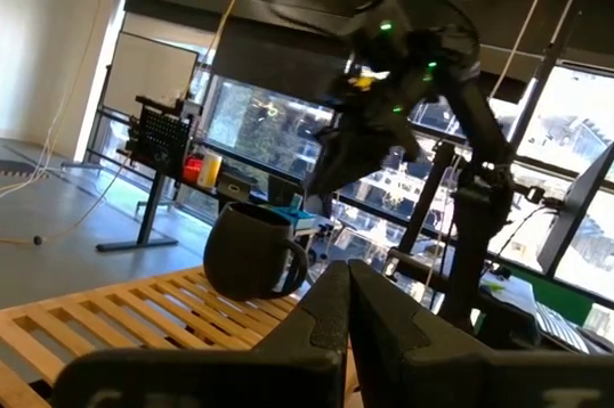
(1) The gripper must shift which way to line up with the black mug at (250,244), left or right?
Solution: left
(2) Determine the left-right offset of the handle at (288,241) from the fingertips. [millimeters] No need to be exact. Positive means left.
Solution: 38
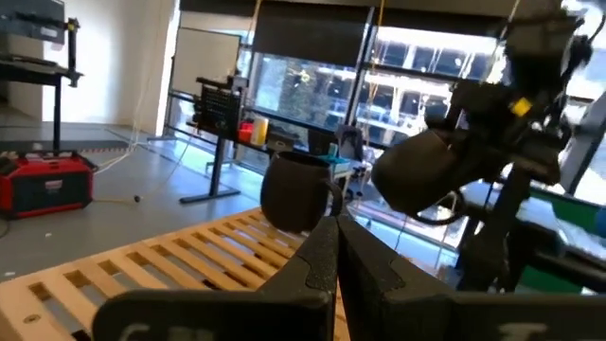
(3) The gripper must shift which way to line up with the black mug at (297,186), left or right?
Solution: left
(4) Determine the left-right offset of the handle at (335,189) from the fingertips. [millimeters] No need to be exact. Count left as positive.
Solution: -30
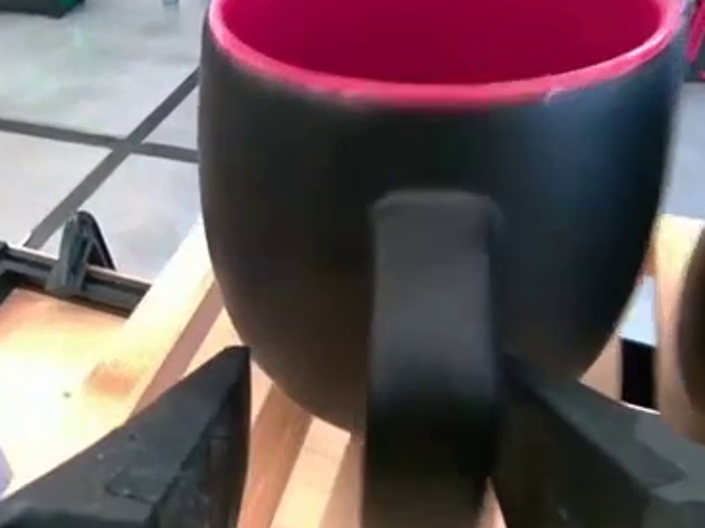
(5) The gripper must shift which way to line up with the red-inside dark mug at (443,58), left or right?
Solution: right
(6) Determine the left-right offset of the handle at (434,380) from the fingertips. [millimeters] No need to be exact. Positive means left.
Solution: -6
